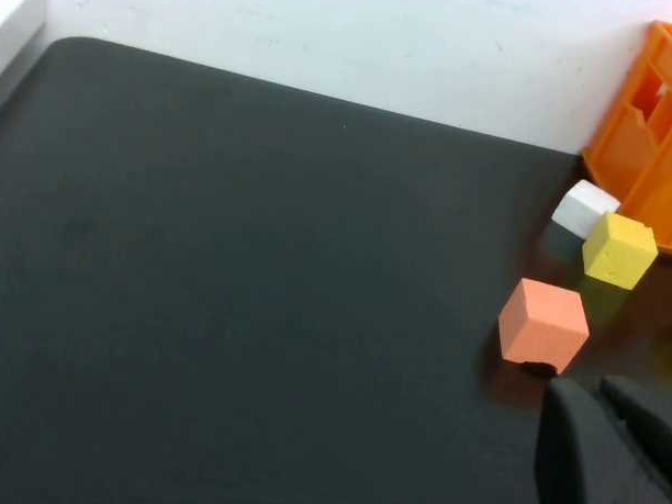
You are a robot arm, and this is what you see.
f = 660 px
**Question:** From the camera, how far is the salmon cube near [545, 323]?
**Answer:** Approx. 375 millimeters

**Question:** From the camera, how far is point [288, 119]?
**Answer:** Approx. 544 millimeters

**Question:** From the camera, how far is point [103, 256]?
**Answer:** Approx. 374 millimeters

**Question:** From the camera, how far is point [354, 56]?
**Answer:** Approx. 571 millimeters

